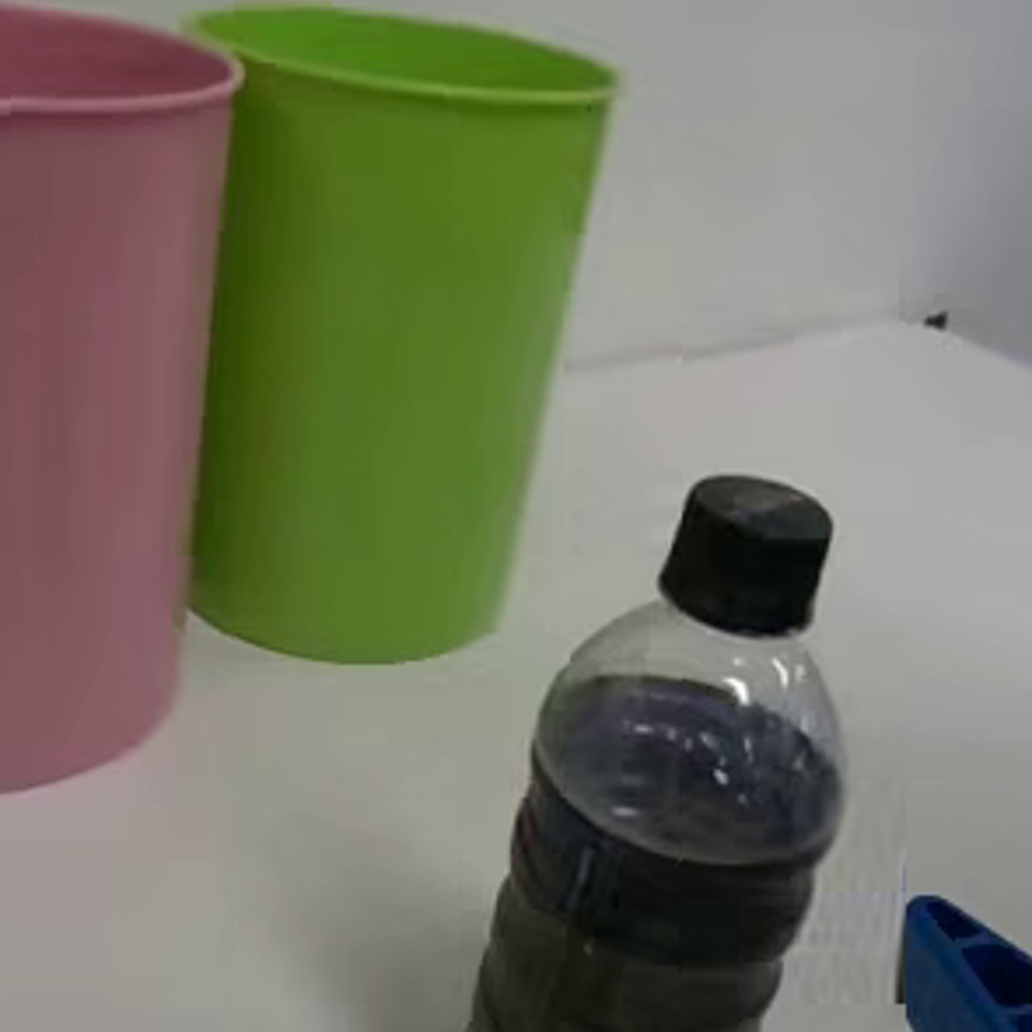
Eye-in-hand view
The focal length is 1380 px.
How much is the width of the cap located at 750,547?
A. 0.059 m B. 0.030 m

B

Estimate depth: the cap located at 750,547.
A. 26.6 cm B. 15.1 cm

A

